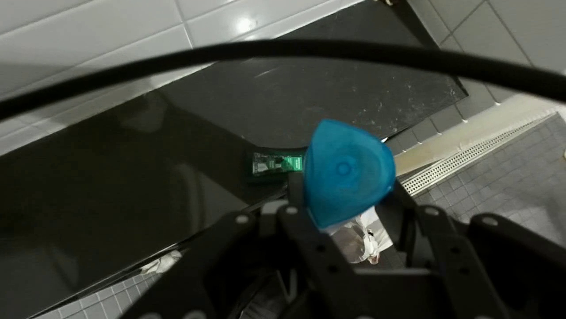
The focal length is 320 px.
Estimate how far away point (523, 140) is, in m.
1.56
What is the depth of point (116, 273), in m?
0.41
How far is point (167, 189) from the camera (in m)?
0.44
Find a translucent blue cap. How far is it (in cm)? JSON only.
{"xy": [348, 161], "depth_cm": 15.1}
